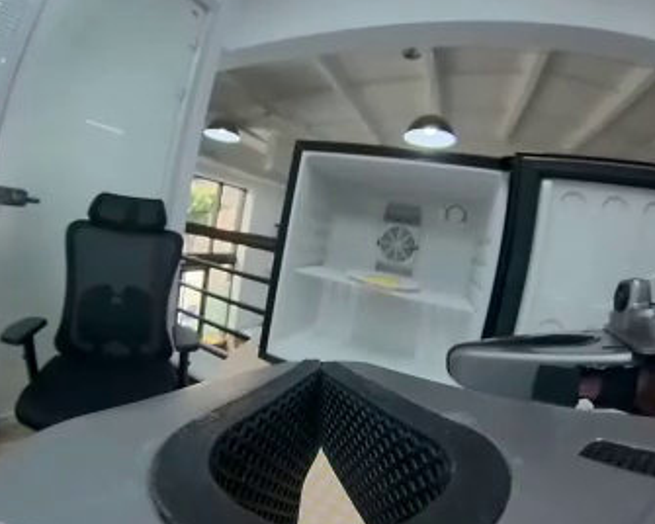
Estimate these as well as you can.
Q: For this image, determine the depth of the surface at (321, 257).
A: 72.9 centimeters
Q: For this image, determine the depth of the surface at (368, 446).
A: 8.3 centimeters
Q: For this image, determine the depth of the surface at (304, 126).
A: 356.2 centimeters
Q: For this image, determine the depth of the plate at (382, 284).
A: 55.4 centimeters
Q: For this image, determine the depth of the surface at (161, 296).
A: 118.3 centimeters
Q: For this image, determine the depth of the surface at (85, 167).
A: 106.8 centimeters
